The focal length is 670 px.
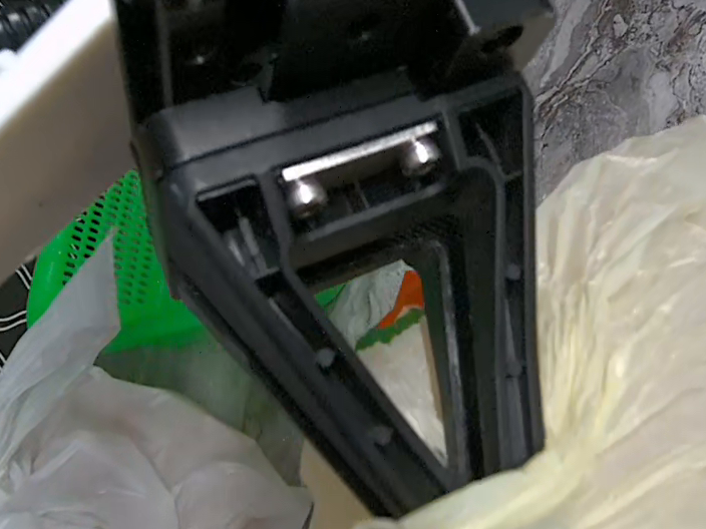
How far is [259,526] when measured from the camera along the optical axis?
1.253ft

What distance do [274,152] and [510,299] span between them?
0.167 feet

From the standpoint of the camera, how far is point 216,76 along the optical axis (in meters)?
0.111

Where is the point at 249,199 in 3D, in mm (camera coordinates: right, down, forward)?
(-16, -10, 107)

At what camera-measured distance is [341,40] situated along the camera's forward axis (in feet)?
0.343

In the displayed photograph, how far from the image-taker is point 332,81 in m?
0.112

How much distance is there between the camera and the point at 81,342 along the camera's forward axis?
31.6 centimetres

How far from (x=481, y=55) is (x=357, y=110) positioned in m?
0.023

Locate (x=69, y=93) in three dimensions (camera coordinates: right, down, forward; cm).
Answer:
(-4.5, -2.6, 10.8)

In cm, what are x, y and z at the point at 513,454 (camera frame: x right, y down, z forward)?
(3.0, 3.2, 12.5)

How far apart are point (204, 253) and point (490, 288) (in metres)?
0.051

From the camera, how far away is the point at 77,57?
10.5 cm

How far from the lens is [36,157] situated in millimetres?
112

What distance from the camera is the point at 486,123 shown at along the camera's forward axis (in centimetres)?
11.8

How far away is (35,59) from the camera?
10.4 centimetres

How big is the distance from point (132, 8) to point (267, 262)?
4.1cm
